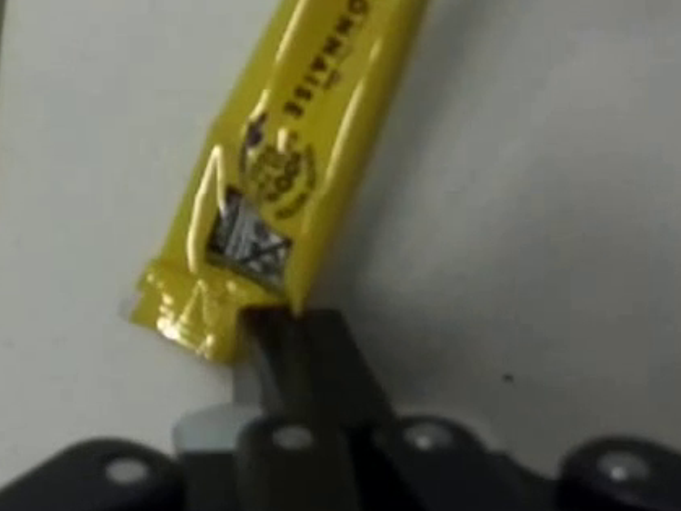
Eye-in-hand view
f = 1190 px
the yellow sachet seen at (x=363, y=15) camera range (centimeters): 15.2
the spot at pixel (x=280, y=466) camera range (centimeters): 12.4
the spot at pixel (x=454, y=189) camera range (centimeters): 18.9
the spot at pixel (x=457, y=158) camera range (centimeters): 19.0
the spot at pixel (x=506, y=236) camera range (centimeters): 19.0
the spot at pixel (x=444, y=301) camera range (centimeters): 18.5
